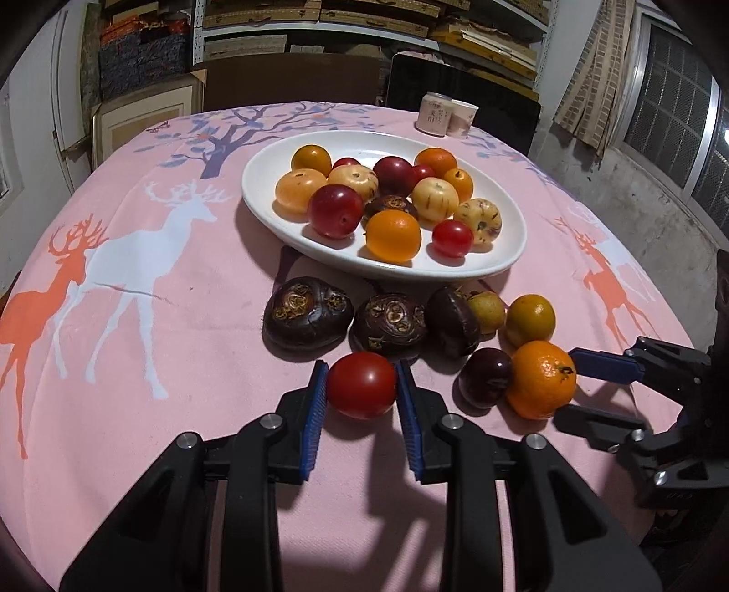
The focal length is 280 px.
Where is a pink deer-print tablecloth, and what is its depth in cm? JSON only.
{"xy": [136, 319], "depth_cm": 13.5}
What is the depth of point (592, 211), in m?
1.12
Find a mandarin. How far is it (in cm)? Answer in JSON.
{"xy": [541, 379], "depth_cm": 11.7}
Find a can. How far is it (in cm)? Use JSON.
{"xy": [433, 114], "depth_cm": 46.1}
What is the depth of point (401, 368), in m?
0.12
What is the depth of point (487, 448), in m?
0.07
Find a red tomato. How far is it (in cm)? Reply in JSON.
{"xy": [361, 385], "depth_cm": 11.0}
